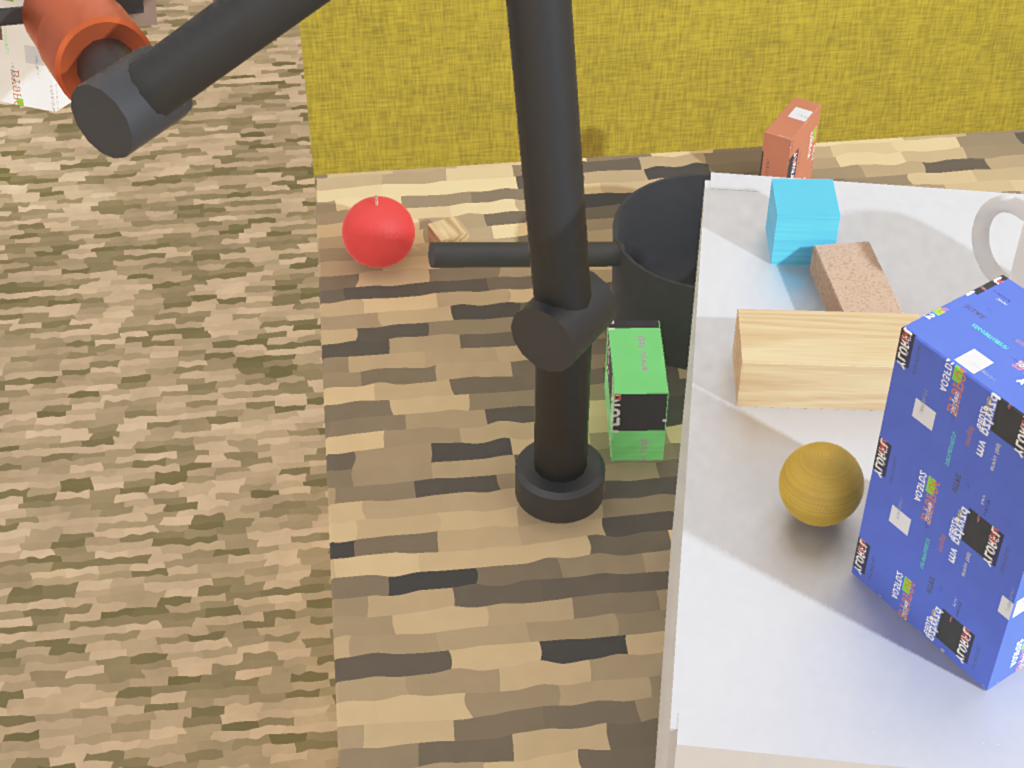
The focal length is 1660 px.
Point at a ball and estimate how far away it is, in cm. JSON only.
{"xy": [821, 484], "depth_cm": 81.9}
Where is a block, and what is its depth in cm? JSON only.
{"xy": [815, 358], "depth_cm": 89.5}
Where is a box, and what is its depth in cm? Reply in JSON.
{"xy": [636, 390], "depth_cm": 133.7}
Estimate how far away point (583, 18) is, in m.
1.933
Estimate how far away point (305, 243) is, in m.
2.618
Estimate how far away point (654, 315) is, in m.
1.446
